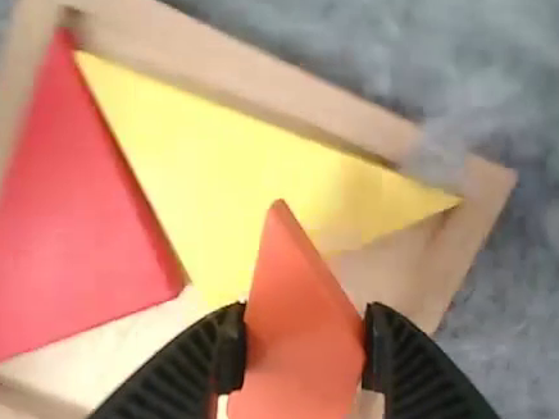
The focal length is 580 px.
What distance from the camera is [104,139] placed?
142mm

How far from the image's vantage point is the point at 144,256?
14.6cm

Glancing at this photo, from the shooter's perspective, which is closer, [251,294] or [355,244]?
[251,294]

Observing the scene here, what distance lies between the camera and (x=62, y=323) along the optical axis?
0.153 metres

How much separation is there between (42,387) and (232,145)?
86 mm

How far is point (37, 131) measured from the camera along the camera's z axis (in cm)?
14.3

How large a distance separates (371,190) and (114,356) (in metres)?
0.083

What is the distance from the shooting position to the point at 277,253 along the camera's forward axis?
112mm

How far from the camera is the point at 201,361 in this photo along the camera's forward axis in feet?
0.343

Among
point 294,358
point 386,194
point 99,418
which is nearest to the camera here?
point 99,418

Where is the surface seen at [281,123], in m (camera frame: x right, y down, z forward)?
(0.000, -0.021, 0.140)

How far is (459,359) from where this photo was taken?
0.517 feet

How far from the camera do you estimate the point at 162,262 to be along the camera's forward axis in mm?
147

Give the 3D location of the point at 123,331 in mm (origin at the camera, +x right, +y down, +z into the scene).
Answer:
(-42, 33, 160)

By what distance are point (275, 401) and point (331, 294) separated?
31mm

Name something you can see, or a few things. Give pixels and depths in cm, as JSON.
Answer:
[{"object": "wooden tray", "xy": [245, 77], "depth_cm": 13.7}]

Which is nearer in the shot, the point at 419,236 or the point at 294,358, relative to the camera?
the point at 294,358

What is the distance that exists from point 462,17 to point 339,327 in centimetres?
8.0
